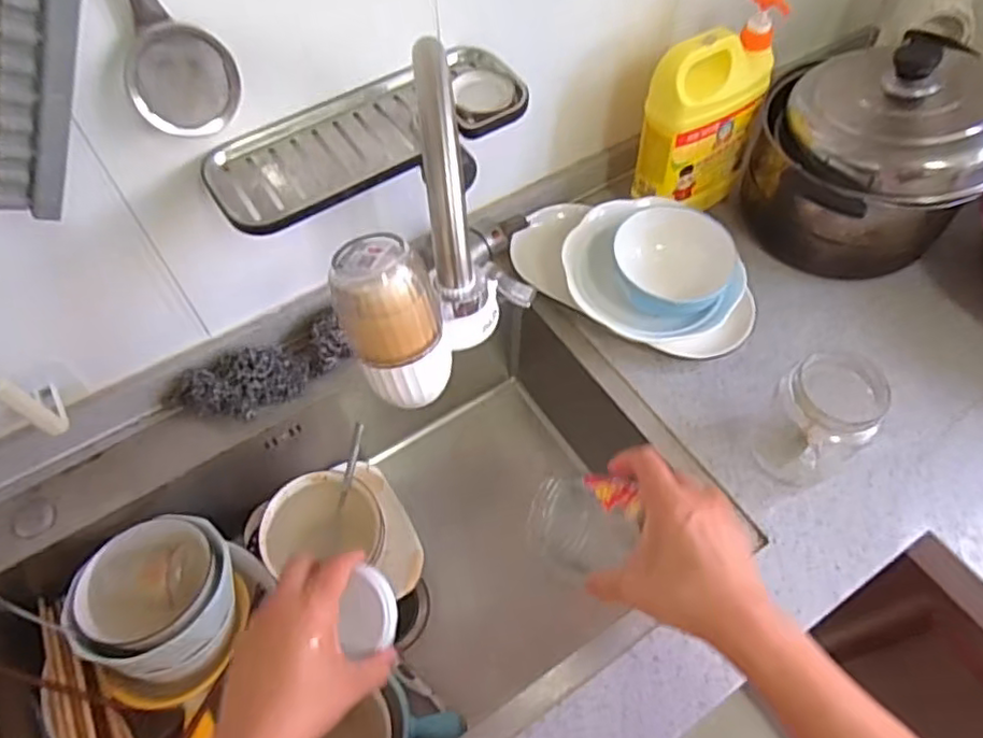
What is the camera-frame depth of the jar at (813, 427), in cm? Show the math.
Edge pixels: (856, 354), (791, 485)
Actual size parallel to the image plane ≈ 13.7 cm
Size in the image = √((856 - 791)² + (485 - 354)²) = 146 px
Focal length ≈ 680 px
Depth = focal length × actual size / size in the image = 680 × 13.7 / 146 = 63.8 cm
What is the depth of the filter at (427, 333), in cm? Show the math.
Edge pixels: (494, 266), (372, 391)
Actual size parallel to the image plane ≈ 11.0 cm
Size in the image = √((494 - 372)² + (391 - 266)²) = 175 px
Depth = focal length × actual size / size in the image = 680 × 11.0 / 175 = 42.7 cm
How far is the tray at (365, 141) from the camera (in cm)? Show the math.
Edge pixels: (217, 205), (519, 77)
Actual size parallel to the image plane ≈ 27.7 cm
Size in the image = √((519 - 217)² + (205 - 77)²) = 328 px
Depth = focal length × actual size / size in the image = 680 × 27.7 / 328 = 57.4 cm
